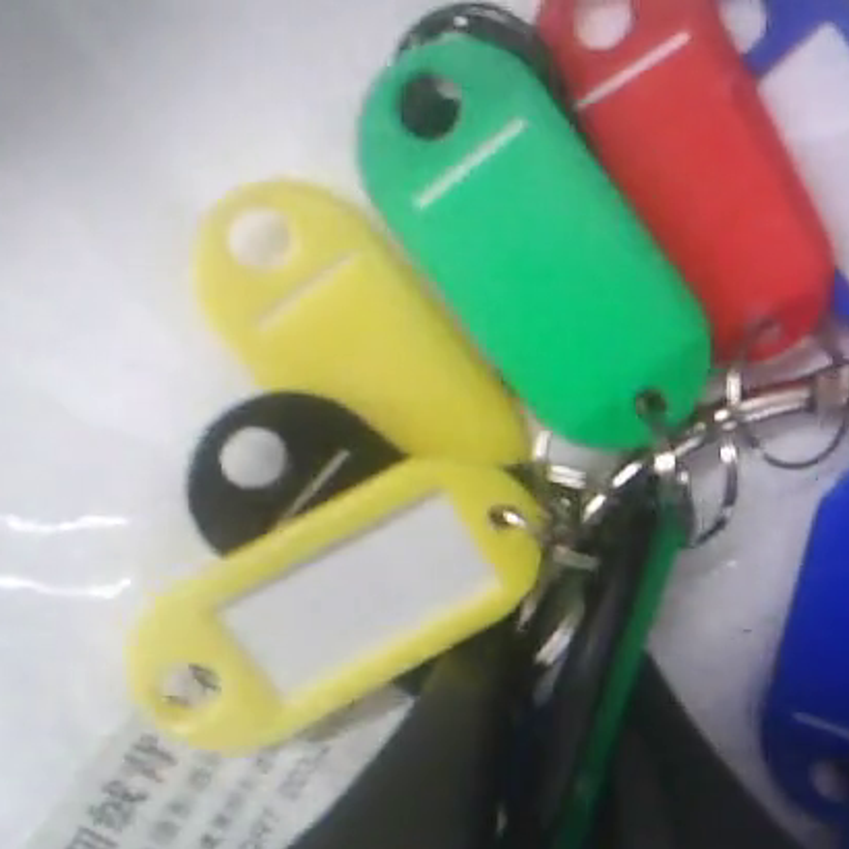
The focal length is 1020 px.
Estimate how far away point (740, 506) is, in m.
0.124
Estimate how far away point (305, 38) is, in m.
0.113
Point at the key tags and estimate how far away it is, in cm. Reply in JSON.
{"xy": [533, 249], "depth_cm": 10.6}
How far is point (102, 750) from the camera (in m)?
0.120
